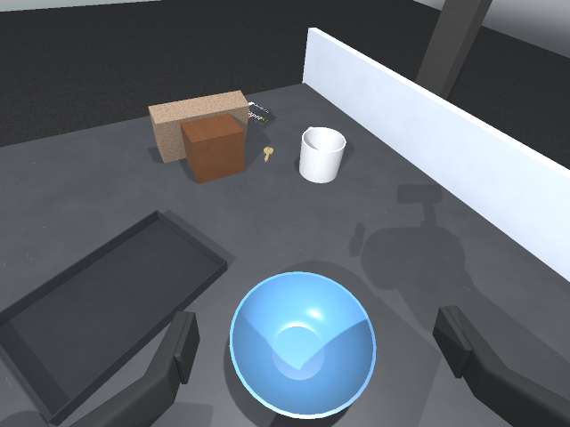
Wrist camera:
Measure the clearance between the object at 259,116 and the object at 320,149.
0.130 m
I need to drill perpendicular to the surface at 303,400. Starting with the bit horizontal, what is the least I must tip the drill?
44°
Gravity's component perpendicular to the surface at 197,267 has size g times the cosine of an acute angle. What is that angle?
0°
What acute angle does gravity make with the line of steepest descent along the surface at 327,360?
81°
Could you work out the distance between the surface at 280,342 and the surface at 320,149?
0.370 m
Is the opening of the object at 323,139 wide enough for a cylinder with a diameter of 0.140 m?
no
